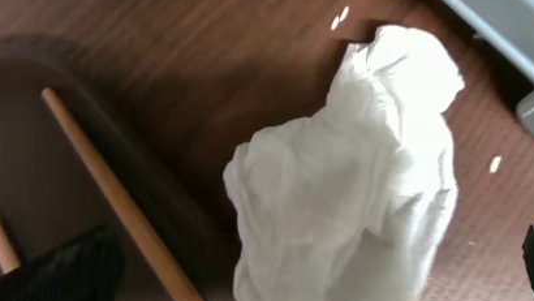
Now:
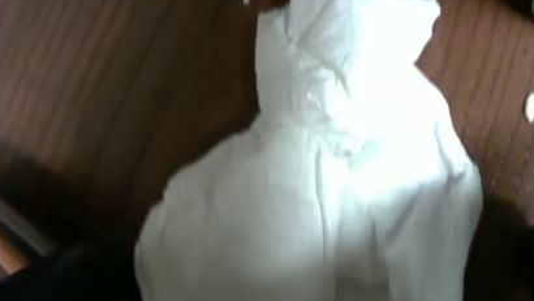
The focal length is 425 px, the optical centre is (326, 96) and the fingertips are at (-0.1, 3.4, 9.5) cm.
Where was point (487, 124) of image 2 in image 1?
[466, 165]
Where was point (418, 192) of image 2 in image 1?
[420, 192]
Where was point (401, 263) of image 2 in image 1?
[402, 232]
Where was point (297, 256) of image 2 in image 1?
[349, 205]
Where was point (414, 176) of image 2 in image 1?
[422, 181]
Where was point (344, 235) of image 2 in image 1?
[375, 202]
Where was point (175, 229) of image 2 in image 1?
[263, 164]
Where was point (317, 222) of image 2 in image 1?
[366, 188]
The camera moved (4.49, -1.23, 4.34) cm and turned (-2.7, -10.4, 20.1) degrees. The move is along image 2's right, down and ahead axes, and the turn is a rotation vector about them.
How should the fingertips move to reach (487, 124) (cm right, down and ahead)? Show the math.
Match in image 1: (466, 165)
Lens distortion: small
Without the rotation = (466, 165) rotated by (2.7, 10.4, -20.1) degrees = (569, 79)
Shift in x = 569 - 487 = 82 px
Pixels from centre = 569 - 326 = 243 px
Depth = (focal length × move right - pixels from centre × move ahead) / shift = (425 × 4.49 - 243 × 4.34) / 82 = (1908.25 - 1054.62) / 82 = 853.63 / 82 = 10.4 cm
Right of the camera = (x - centre x) × depth / focal length = (487 - 326) × 10.4 / 425 = 3.9 cm
Down from the camera = (y - centre y) × depth / focal length = (124 - 96) × 10.4 / 425 = 0.7 cm
From the fingertips = (right, down, depth) - fingertips = (3.9, 0.7, 10.4) - (-0.1, 3.4, 9.5) = (4.0, -2.7, 0.9) cm
Between the fingers? no
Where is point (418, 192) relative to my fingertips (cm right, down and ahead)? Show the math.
Match in image 1: (420, 192)
Lens distortion: small
Without the rotation = (420, 192) rotated by (2.7, 10.4, -20.1) degrees = (529, 123)
Shift in x = 529 - 418 = 111 px
Pixels from centre = 529 - 326 = 203 px
Depth = (focal length × move right - pixels from centre × move ahead) / shift = (425 × 4.49 - 203 × 4.34) / 111 = (1908.25 - 881.02) / 111 = 1027.23 / 111 = 9.3 cm
Right of the camera = (x - centre x) × depth / focal length = (418 - 326) × 9.3 / 425 = 2.0 cm
Down from the camera = (y - centre y) × depth / focal length = (192 - 96) × 9.3 / 425 = 2.1 cm
From the fingertips = (right, down, depth) - fingertips = (2.0, 2.1, 9.3) - (-0.1, 3.4, 9.5) = (2.1, -1.3, -0.2) cm
Between the fingers? maybe
